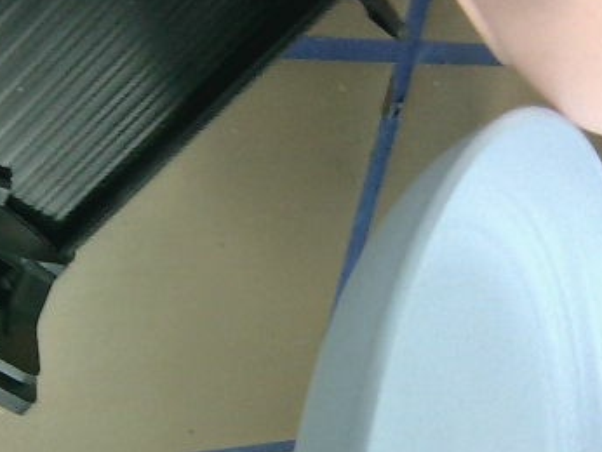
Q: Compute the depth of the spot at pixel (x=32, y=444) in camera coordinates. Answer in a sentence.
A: The spot at pixel (x=32, y=444) sits about 401 millimetres away.
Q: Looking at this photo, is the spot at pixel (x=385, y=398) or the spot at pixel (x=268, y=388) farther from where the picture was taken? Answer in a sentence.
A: The more distant is the spot at pixel (x=268, y=388).
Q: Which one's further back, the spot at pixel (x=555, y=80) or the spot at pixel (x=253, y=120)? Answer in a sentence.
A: My answer is the spot at pixel (x=253, y=120).
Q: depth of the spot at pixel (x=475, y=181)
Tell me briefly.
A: Maybe 195 millimetres.
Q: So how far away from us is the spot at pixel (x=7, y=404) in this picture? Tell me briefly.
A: Depth: 284 millimetres.
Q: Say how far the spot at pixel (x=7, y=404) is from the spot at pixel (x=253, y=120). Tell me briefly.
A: Close to 158 millimetres.
